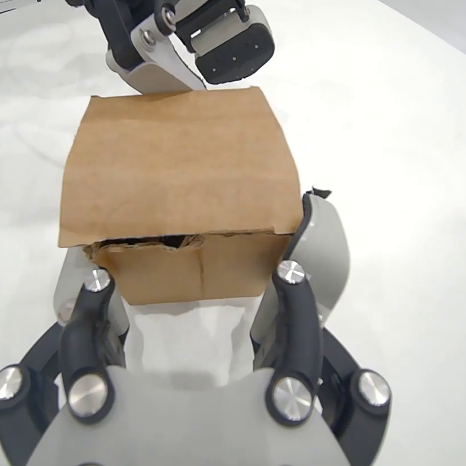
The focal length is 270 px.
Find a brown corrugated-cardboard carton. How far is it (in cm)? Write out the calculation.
Location: (180, 191)
Endpoints: (61, 203), (300, 190)
Size in the image = √((300 - 61)² + (203 - 190)²) = 239 px
Actual size ≈ 8.1 cm
Distance from the camera = focal length · actual size / size in the image = 270 · 8.1 / 239 = 9.2 cm
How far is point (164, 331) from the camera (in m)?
0.154
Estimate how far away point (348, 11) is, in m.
0.323
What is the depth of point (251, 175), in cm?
9.5
